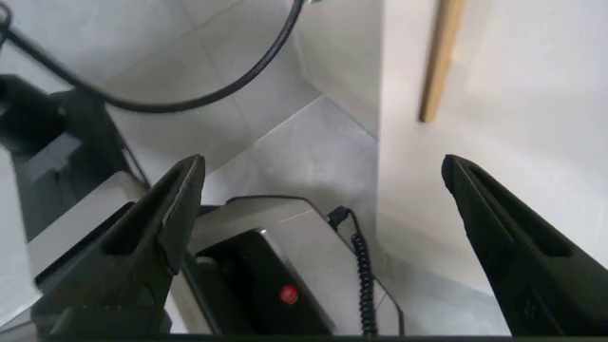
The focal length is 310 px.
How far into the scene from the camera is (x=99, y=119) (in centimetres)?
44.4

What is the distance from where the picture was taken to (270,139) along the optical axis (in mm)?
935

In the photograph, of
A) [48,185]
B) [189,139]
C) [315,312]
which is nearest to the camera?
[48,185]

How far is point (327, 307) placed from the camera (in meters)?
0.529

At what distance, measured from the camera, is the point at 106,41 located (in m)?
0.545

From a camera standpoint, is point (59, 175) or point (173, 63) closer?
point (59, 175)

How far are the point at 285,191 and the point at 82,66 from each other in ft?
1.694

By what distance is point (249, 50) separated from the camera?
2.348 ft

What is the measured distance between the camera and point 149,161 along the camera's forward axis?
77.1 centimetres

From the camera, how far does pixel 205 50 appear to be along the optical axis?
658 millimetres

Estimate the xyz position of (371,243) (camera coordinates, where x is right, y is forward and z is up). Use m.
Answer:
(0.164, 0.730, -0.172)

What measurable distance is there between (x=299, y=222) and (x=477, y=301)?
15.66 inches

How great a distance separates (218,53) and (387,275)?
611 mm

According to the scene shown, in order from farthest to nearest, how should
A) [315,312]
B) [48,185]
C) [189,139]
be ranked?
[189,139]
[315,312]
[48,185]

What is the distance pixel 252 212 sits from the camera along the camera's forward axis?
61.0 centimetres

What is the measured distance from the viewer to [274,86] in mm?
837

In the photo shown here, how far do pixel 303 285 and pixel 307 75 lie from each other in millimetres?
551

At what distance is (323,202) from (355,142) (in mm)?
195

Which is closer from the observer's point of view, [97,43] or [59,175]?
[59,175]

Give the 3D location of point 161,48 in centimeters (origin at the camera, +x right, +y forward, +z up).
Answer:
(-27.3, 60.4, 23.7)

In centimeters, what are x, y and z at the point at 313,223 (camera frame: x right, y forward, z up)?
(2.2, 59.2, -10.1)

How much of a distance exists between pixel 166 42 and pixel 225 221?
367 mm

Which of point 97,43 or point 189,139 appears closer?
point 97,43
